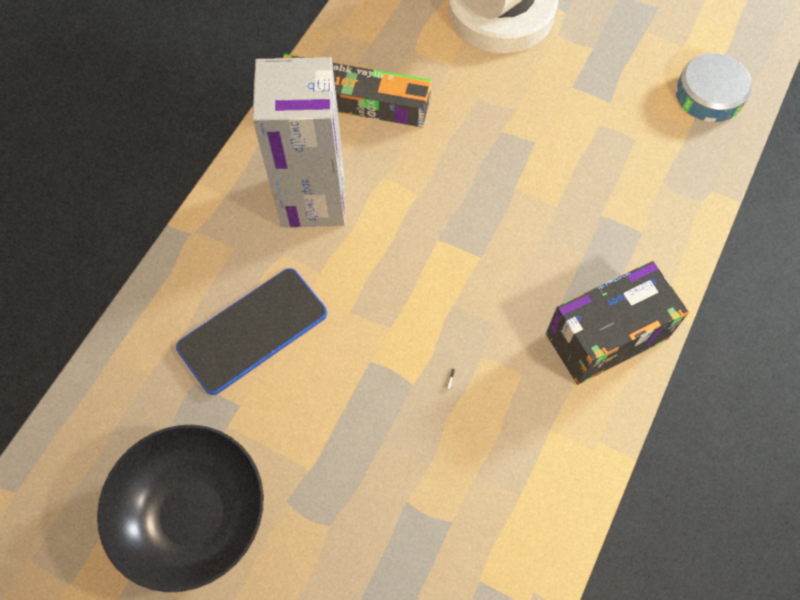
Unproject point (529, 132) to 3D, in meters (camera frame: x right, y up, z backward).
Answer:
(0.159, 0.205, -1.033)

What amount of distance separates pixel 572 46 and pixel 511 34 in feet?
0.297

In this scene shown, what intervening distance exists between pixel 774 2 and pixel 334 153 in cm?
67.3

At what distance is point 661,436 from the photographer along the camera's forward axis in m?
1.513

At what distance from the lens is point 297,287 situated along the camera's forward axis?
3.078 ft

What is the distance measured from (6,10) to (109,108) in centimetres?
38.7

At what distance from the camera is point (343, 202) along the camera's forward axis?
96.7 centimetres

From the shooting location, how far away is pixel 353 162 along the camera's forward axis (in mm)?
1015

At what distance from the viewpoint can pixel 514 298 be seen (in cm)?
94.1

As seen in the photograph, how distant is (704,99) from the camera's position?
3.314 feet

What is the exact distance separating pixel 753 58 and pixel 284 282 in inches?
26.16

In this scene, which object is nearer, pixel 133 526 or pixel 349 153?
pixel 133 526

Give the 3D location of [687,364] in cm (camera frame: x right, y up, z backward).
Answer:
(53.5, -12.0, -156.9)

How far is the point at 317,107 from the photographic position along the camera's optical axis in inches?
31.33

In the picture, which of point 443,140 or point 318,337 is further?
point 443,140

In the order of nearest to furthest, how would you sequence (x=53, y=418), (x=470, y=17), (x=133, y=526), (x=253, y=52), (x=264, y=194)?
(x=133, y=526) < (x=53, y=418) < (x=264, y=194) < (x=470, y=17) < (x=253, y=52)

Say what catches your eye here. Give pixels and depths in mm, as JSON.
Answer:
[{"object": "box", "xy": [615, 322], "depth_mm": 847}, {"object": "phone", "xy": [251, 331], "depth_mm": 916}]

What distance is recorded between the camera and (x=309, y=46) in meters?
1.089
